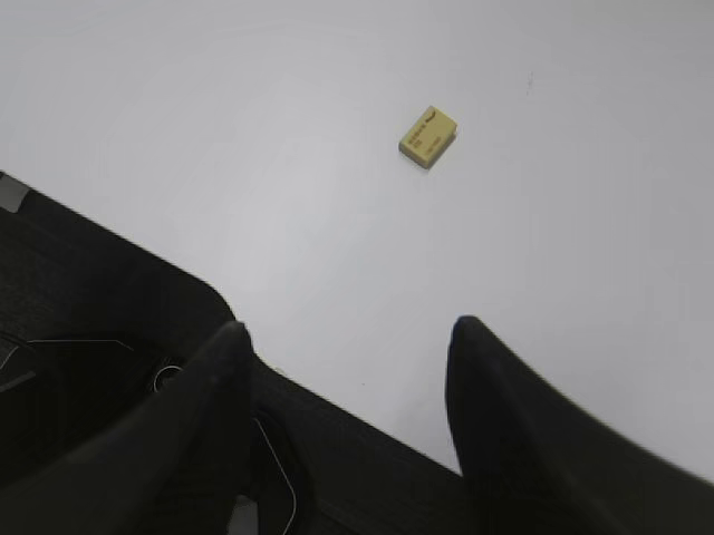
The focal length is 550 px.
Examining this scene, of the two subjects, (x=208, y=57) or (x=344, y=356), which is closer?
(x=344, y=356)

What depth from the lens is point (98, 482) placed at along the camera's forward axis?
0.213ft

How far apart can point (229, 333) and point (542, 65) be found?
12.53 inches

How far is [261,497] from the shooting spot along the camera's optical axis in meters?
0.836

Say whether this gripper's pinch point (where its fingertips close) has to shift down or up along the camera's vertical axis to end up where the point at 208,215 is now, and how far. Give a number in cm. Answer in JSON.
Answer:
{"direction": "up", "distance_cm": 4.4}

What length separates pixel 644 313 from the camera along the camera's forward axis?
0.314 meters

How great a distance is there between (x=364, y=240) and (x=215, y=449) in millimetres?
237

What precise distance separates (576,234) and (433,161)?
0.095m

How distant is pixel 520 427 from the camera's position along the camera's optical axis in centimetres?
7.8

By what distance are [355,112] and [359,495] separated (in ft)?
2.567

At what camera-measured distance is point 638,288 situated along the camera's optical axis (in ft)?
1.044

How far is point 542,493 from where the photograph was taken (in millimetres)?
69

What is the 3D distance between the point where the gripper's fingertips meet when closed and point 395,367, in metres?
0.188

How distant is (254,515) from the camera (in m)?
0.806

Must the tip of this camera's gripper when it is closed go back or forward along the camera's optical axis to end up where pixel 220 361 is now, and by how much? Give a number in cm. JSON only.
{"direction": "back", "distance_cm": 2.4}

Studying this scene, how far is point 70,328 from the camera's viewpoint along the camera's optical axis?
39.51 inches

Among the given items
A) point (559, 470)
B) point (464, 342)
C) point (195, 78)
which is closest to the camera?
point (559, 470)

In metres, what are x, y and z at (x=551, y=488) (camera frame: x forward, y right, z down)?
(0.066, 0.023, 0.029)

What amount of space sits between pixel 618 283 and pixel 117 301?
3.019 ft

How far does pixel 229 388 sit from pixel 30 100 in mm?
328

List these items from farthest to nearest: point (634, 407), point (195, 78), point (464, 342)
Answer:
point (195, 78) → point (634, 407) → point (464, 342)

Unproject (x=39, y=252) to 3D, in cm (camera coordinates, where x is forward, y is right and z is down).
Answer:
(103.8, -60.0, 1.0)

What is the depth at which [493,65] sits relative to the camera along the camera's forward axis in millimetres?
356

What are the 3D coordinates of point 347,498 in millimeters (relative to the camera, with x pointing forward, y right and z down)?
(939, -19, 429)

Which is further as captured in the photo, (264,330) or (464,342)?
(264,330)

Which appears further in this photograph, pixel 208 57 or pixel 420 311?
pixel 208 57

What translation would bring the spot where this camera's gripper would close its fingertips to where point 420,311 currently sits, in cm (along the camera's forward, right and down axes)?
(19.1, 3.6, 1.1)
